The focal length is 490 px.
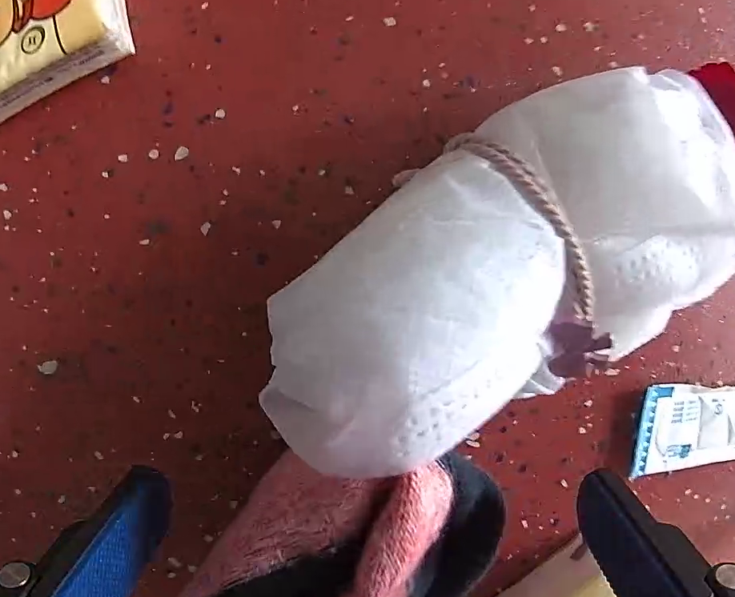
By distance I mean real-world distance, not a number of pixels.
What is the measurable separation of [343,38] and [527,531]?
0.569 ft

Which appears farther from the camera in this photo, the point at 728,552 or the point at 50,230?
the point at 728,552

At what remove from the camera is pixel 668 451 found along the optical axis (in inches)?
6.19

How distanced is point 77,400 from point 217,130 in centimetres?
9.2

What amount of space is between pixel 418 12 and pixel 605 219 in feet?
0.310

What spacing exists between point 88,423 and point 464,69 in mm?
161

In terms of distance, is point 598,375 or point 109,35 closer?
point 109,35

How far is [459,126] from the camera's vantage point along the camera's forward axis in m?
0.142

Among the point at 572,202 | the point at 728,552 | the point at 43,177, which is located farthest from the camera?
the point at 728,552

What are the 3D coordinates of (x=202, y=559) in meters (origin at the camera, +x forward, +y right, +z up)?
(0.139, -0.054, -0.085)

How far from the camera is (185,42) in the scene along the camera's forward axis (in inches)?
5.14

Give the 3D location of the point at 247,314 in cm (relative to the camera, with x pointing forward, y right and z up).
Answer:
(13.7, -3.4, -0.4)

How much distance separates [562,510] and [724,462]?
0.283 ft

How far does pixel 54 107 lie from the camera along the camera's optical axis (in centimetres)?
12.6

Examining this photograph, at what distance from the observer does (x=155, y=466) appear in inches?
5.36

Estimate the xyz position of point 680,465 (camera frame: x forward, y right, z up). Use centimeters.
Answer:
(15.9, 12.4, -6.4)

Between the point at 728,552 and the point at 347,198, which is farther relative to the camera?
the point at 728,552

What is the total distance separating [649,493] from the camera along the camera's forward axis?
0.158 meters

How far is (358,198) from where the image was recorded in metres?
0.140

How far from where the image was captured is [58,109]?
12.6 centimetres

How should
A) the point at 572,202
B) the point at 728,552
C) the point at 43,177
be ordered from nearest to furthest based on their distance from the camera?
the point at 572,202 < the point at 43,177 < the point at 728,552

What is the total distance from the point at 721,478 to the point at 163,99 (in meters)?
0.257

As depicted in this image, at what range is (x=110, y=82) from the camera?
5.05 inches
